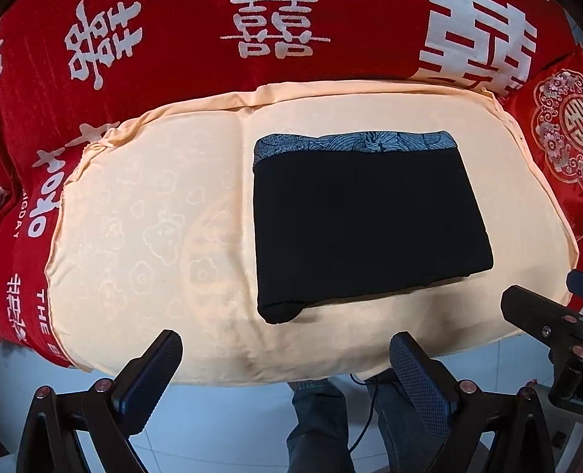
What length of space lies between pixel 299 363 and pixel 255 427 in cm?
65.7

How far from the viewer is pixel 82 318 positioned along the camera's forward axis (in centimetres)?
32.6

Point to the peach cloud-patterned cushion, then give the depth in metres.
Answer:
(153, 235), 0.361 metres

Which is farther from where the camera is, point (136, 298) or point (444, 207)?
point (136, 298)

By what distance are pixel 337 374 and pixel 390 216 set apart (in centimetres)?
25.6

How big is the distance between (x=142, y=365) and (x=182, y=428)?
40.01 inches

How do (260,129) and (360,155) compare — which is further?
(260,129)

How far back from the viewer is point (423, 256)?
24.4cm

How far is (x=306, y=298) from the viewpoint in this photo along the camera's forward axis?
0.805 ft

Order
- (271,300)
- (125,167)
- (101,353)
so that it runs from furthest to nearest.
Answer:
(125,167) → (101,353) → (271,300)

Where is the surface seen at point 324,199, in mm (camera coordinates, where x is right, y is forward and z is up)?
(35, 268, 41)

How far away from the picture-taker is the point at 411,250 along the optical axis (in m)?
0.247

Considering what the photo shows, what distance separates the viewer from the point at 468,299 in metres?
0.303

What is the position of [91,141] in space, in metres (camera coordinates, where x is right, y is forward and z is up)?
(-0.494, 0.447, 0.255)

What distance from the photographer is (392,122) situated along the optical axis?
0.399 metres

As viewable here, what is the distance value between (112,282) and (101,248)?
0.071 metres

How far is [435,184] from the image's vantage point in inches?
10.38

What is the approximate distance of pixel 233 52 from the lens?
0.369 meters

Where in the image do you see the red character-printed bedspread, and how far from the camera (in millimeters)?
(161, 85), 389 millimeters
